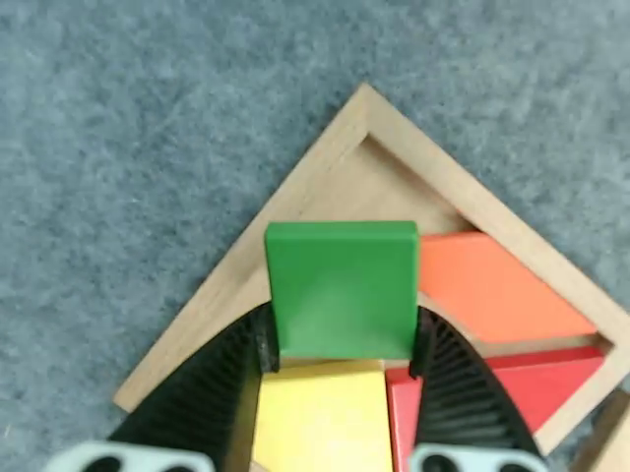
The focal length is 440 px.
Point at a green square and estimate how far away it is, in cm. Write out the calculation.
Pixel: (342, 285)
Edge pixels: (270, 290), (417, 290)
Size in the image = 417 − 270 = 147 px
Real size ≈ 3.6 cm
Depth = focal length × real size / size in the image = 440 × 3.6 / 147 = 10.8 cm
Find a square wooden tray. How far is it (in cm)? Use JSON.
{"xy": [296, 197], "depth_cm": 12.5}
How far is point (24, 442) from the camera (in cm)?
14.6
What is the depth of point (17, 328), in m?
0.139
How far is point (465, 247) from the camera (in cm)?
12.9
